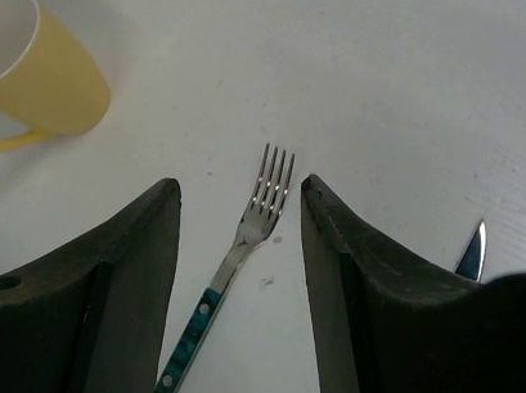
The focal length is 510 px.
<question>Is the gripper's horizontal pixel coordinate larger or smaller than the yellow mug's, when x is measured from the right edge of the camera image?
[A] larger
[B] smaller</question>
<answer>B</answer>
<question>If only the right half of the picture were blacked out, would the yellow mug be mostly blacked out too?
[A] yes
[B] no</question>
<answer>B</answer>
